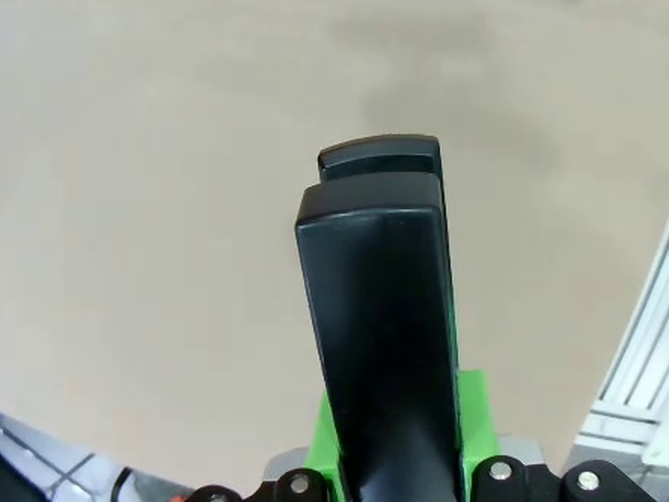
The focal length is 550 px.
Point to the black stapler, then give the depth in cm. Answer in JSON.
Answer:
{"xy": [378, 342], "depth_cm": 10.4}

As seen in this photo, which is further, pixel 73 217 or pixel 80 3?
pixel 73 217

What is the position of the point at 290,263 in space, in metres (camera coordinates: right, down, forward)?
(-0.028, 0.008, 0.345)

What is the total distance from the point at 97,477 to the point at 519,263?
1928 mm

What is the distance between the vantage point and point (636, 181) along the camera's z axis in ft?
0.955

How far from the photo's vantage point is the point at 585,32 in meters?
0.269

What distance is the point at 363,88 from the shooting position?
0.302m

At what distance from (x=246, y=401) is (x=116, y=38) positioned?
26.8 cm

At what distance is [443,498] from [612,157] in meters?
0.247

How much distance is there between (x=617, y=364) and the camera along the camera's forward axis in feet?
1.582

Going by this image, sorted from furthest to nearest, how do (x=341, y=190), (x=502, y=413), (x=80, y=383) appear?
(x=80, y=383) → (x=502, y=413) → (x=341, y=190)

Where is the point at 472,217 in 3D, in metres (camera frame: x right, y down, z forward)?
(0.082, -0.020, 0.317)

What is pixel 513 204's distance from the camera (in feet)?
1.015

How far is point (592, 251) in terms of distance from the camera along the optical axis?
1.016 feet

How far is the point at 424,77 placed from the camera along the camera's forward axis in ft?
0.966

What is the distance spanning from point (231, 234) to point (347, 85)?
0.391 ft

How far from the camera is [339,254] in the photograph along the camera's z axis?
9.8cm

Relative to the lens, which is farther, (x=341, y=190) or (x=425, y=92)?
(x=425, y=92)
